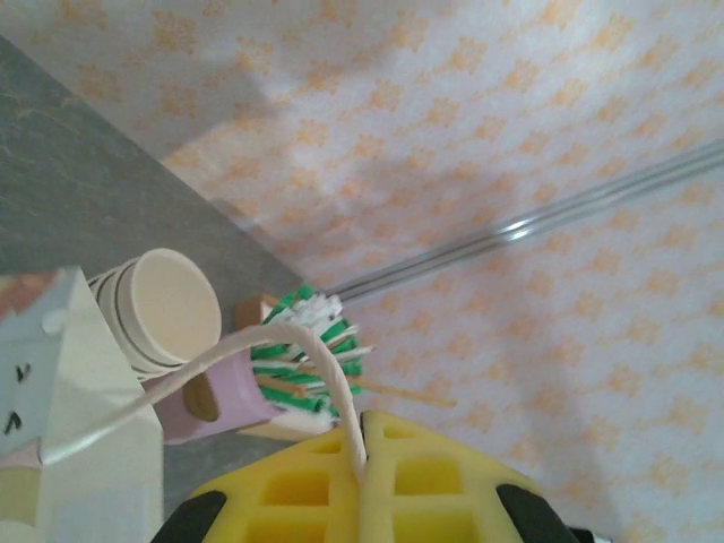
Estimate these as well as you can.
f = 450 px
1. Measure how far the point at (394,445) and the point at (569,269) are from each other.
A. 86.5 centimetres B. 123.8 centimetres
A
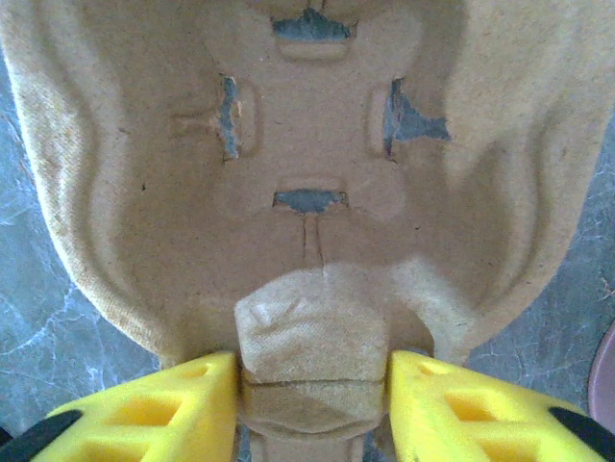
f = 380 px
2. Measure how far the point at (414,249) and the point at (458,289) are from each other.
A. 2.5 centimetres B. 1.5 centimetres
B
